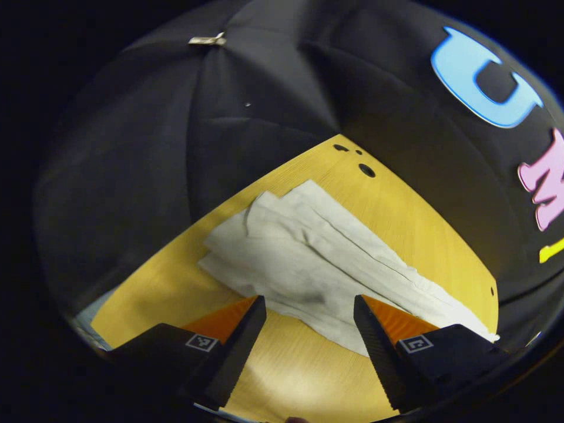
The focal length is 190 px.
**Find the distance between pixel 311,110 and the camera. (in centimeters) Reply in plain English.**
The z-distance from the camera to pixel 311,110 is 46.2 cm.

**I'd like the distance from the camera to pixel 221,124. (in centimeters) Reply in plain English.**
Pixel 221,124 lies at roughly 43.7 cm from the camera.

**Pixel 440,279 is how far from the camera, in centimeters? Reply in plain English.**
The z-distance from the camera to pixel 440,279 is 26.0 cm.

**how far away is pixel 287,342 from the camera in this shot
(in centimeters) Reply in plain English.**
The range from the camera to pixel 287,342 is 12.7 cm.

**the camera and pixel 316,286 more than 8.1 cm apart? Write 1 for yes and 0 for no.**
1

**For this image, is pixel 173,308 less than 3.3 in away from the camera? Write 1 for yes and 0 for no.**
0

